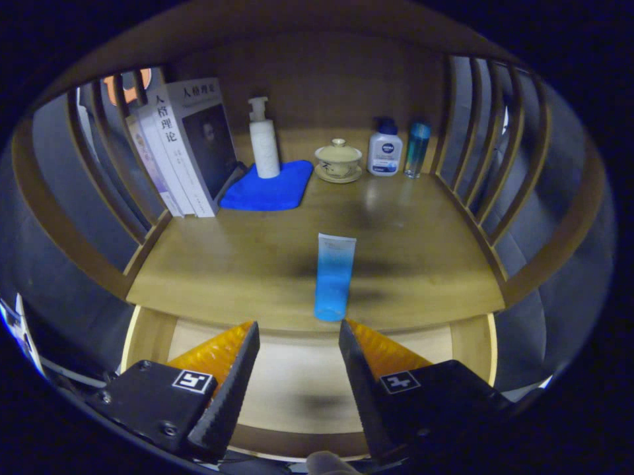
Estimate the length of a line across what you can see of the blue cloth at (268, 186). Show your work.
True size ≈ 13.7 cm
Edge pixels: (226, 190), (306, 184)
Apparent size = √((306 - 226)² + (190 - 184)²) = 80 px
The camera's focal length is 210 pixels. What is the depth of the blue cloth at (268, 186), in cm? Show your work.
Depth = focal length × true size / apparent size = 210 × 13.7 / 80 = 36.0 cm
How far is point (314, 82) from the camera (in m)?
0.261
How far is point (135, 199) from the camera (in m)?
0.245
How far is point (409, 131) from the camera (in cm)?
31.8
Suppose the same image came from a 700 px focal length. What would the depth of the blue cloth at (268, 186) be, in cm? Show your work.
Depth = focal length × true size / apparent size = 700 × 13.7 / 80 = 119.9 cm
